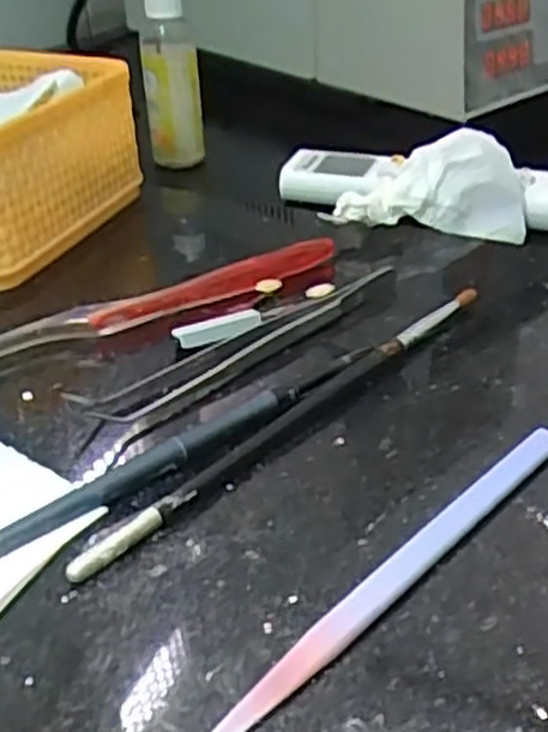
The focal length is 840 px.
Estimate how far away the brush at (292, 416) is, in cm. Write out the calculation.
Opposite edges: (67, 579), (474, 288)
True size across the view ≈ 16.3 cm
Apparent size = √((474 − 67)² + (579 − 288)²) = 500 px
Distance = focal length × true size / apparent size = 840 × 16.3 / 500 = 27.4 cm
